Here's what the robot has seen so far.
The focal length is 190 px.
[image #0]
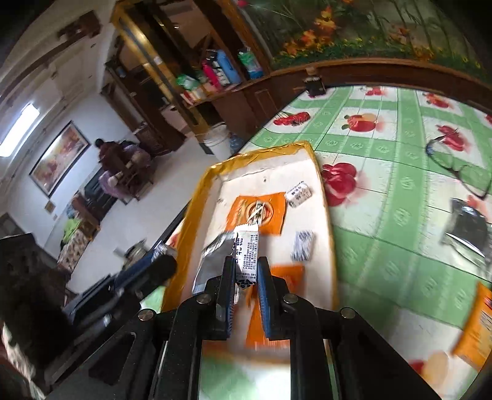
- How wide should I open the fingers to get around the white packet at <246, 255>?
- around 1.6cm
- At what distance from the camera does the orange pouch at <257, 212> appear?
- around 26.6cm
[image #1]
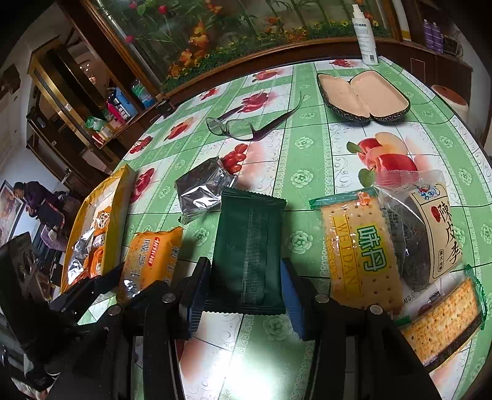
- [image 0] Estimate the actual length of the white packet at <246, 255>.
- around 4.3cm
